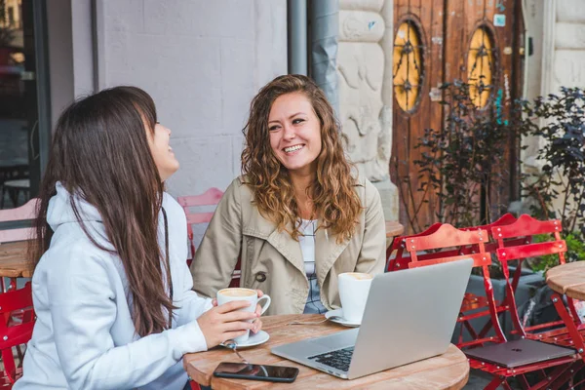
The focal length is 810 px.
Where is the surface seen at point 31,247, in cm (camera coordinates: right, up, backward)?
(-73, -15, -228)

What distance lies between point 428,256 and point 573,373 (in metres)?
0.85

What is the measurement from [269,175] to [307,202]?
0.57ft

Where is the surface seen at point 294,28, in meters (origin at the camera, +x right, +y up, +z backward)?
(0.01, 0.92, -4.49)

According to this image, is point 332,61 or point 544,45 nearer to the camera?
point 332,61

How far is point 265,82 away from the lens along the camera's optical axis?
4957 millimetres

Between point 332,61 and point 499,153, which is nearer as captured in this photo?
point 332,61

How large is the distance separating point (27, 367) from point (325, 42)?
9.31 feet

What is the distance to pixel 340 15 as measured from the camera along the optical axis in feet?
18.7

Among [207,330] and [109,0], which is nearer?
[207,330]

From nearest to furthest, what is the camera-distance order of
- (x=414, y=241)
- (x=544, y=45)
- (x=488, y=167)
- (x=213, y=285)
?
(x=213, y=285) → (x=414, y=241) → (x=488, y=167) → (x=544, y=45)

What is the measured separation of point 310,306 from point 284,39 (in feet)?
8.02

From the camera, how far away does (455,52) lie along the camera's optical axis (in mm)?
7074

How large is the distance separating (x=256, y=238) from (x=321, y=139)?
465 mm

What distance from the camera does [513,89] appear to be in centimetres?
765

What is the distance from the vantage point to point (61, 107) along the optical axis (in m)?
4.75

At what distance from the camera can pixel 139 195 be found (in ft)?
6.83

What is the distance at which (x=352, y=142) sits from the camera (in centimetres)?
575

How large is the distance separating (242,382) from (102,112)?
778mm

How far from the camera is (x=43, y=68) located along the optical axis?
4.86 metres

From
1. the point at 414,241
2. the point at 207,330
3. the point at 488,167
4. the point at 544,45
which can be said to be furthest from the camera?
the point at 544,45

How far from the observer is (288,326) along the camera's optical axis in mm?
2326

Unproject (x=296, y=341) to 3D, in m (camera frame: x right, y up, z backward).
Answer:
(0.01, -0.39, -2.15)
